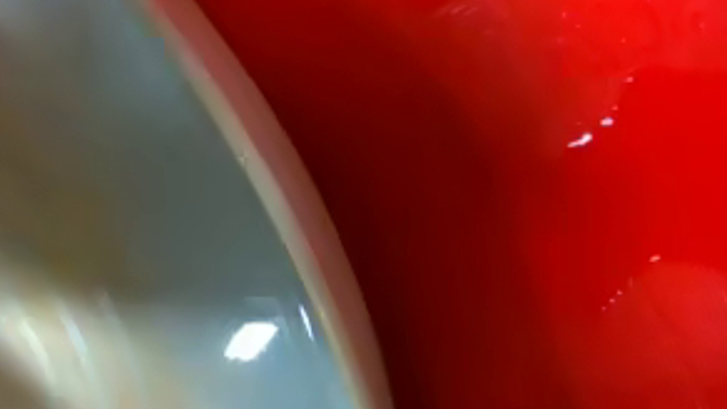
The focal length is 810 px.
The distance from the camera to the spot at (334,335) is 3.4 inches.
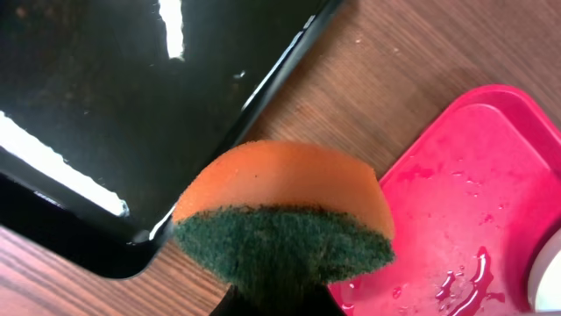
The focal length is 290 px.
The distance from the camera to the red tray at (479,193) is 9.6 inches.
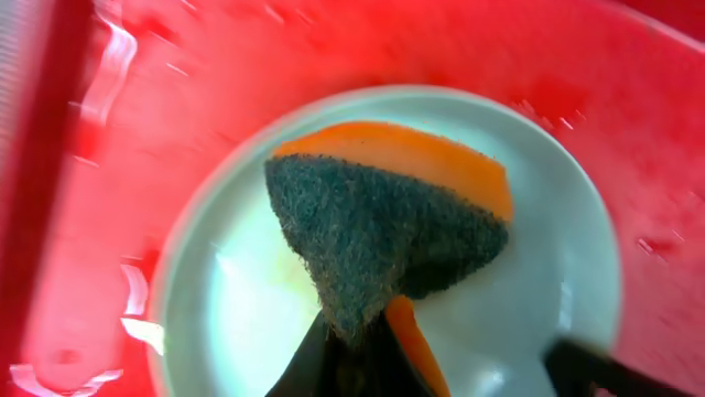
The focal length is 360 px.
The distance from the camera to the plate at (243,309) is 6.0 inches.
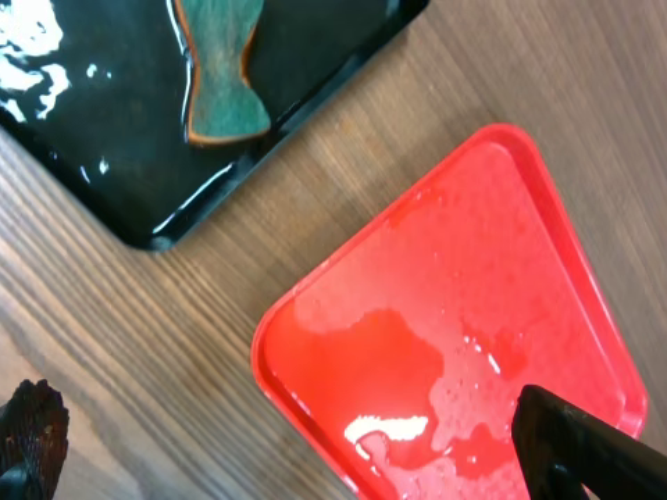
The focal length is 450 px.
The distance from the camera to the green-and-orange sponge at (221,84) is 10.4 inches.
